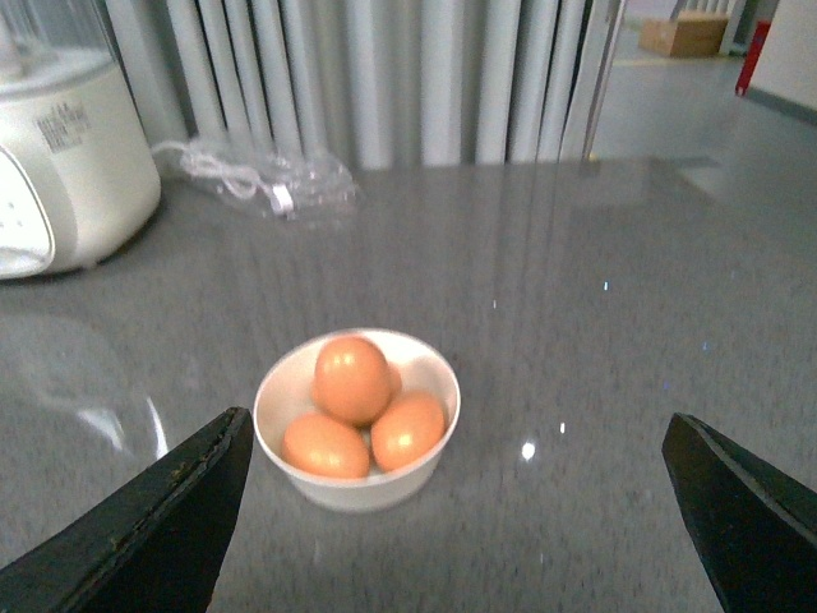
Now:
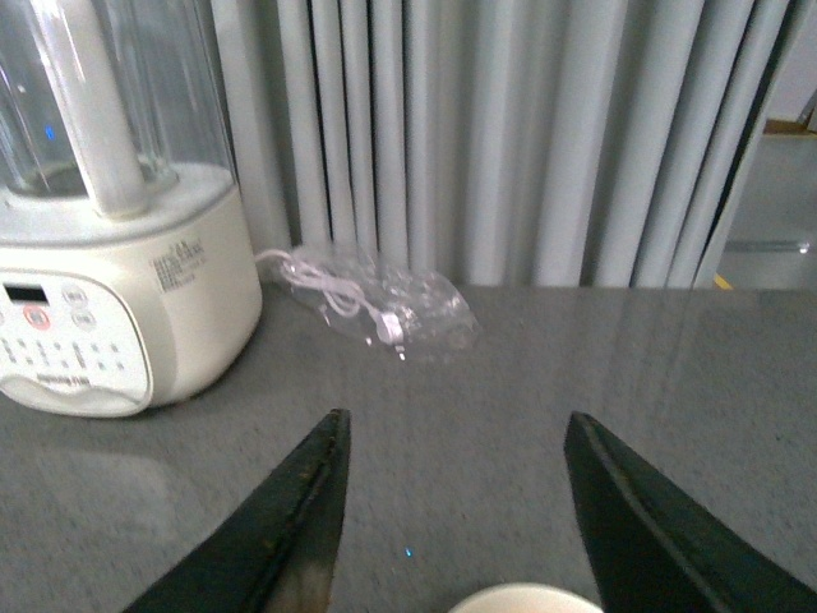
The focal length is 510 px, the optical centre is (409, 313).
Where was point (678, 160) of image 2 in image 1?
[532, 37]
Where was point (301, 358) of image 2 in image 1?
[202, 230]
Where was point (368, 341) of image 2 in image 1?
[263, 215]
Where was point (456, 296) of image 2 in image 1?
[340, 167]
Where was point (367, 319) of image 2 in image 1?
[261, 197]
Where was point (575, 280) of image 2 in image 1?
[456, 158]
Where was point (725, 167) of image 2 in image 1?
[574, 43]
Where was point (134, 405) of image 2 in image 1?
[39, 262]
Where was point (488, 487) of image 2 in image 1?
[359, 302]
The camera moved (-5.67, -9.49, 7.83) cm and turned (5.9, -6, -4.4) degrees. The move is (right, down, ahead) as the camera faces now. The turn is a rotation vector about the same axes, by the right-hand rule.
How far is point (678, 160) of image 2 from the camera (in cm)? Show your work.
In image 1: (532, 37)
Lens distortion: small
With the camera's turn undone = (532, 37) rotated by (-5.9, 6, 4.4) degrees = (602, 106)
Parallax in x = 602 - 678 = -76 px
Pixels from centre = 602 - 409 = 193 px
Depth = (focal length * move right - pixels from centre * move ahead) / parallax = (510 * (-5.67) - 193 * 7.83) / (-76) = (-2891.7 - 1511.19) / (-76) = -4402.89 / (-76) = 57.9 cm
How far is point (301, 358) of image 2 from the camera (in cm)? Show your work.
In image 1: (202, 230)
Lens distortion: small
With the camera's turn undone = (202, 230) rotated by (-5.9, 6, 4.4) degrees = (269, 272)
Parallax in y = 272 - 358 = -86 px
Pixels from centre = 272 - 313 = -41 px
Depth = (focal length * move down - pixels from centre * move ahead) / parallax = (510 * (-9.49) - (-41) * 7.83) / (-86) = (-4839.9 - (-321.03)) / (-86) = -4518.87 / (-86) = 52.5 cm
